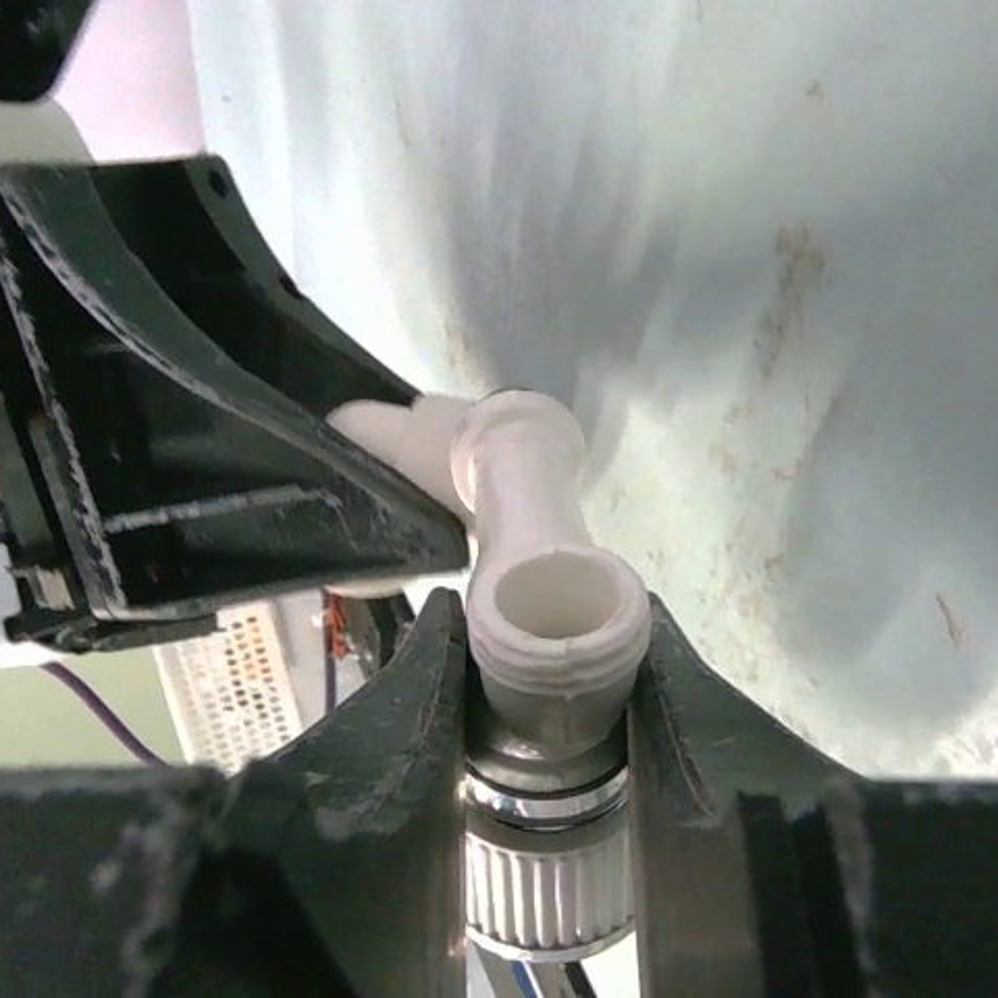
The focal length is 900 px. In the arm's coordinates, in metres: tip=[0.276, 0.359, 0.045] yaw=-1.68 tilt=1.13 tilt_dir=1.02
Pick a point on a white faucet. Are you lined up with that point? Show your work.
White faucet: pixel (560, 608)
Where the gripper would land if it went straight down: (742, 549)
Offset right in the image ≈ 0.025 m (as if seen from straight overhead; perspective puts the point's pixel left of the landing spot)
Offset up in the image ≈ 0.019 m (as if seen from straight overhead; perspective puts the point's pixel below the landing spot)
Image right, in the arm's axes = (cos(yaw), sin(yaw)) = (cos(-1.68), sin(-1.68)) = (-0.109, -0.994)
Image up, in the arm's axes = (-sin(yaw), cos(yaw)) = (0.994, -0.109)
Move = offset right × image right + offset up × image up = 0.025 × (-0.109, -0.994) + 0.019 × (0.994, -0.109) = (0.016, -0.027) m
New position = tip + move = (0.276, 0.359) + (0.016, -0.027) = (0.292, 0.332) m
Distance to move = √(0.016² + (-0.027)²) = 0.031 m
Lined up (within 0.02 m)? 0.031 ≥ 0.02, so no
